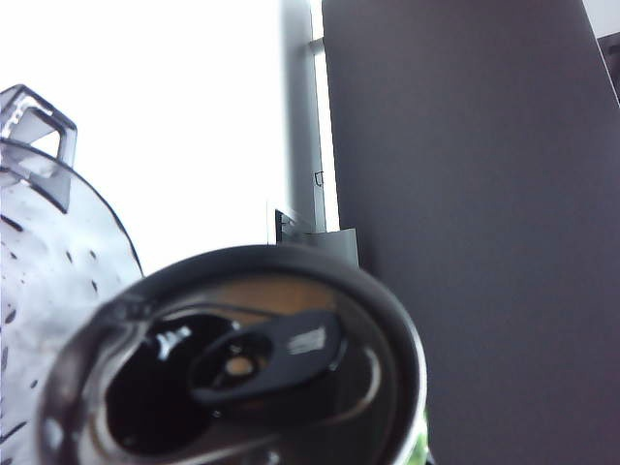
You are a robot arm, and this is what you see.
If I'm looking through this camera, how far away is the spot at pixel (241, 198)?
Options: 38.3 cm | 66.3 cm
38.3 cm
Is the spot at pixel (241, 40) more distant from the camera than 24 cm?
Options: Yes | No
Yes
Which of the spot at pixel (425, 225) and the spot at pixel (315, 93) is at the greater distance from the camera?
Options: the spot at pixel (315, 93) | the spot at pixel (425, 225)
the spot at pixel (315, 93)
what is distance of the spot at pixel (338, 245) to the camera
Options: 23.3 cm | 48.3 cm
48.3 cm
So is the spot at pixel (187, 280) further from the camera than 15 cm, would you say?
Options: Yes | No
No
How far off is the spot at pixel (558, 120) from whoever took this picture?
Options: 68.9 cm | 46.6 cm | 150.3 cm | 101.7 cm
46.6 cm
